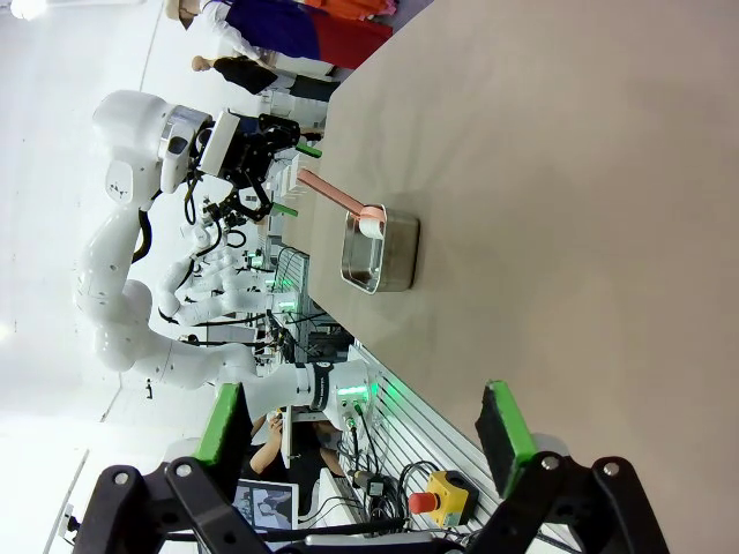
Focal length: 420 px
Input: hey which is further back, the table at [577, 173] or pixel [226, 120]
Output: Pixel [226, 120]
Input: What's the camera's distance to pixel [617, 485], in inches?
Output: About 3.2 in
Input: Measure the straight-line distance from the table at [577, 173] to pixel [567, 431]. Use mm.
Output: About 215 mm
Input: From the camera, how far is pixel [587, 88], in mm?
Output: About 299 mm
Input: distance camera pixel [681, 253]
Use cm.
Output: About 22.3 cm
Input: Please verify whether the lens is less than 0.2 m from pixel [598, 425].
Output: No
